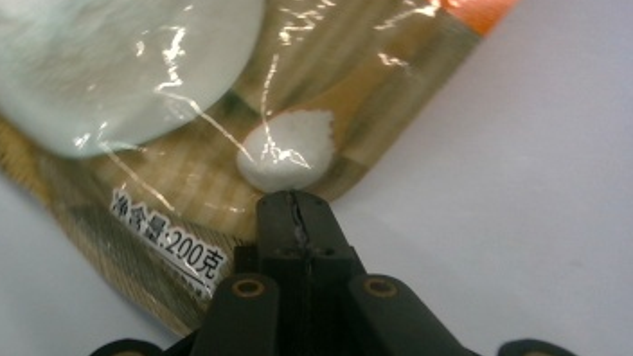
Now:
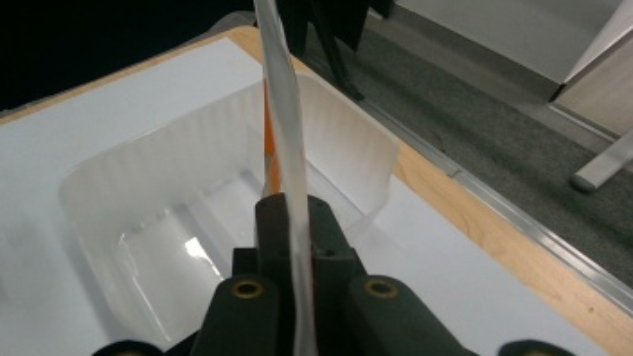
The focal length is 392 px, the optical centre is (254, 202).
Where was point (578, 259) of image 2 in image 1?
out of view
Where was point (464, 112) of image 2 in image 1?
out of view
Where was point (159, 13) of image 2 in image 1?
out of view
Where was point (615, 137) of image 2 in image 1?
out of view
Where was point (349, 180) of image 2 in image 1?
out of view
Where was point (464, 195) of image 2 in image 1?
out of view
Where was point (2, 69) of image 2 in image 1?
out of view
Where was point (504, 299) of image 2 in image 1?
out of view
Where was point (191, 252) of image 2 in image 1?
out of view
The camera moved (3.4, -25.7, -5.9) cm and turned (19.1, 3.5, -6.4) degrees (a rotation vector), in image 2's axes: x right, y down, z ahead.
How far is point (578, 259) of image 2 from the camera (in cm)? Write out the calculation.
Same point in image 1: out of view, so can't triangulate
Depth ≈ 108.1 cm
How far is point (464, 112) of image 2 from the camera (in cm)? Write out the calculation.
Same point in image 1: out of view, so can't triangulate
Depth ≈ 142.3 cm
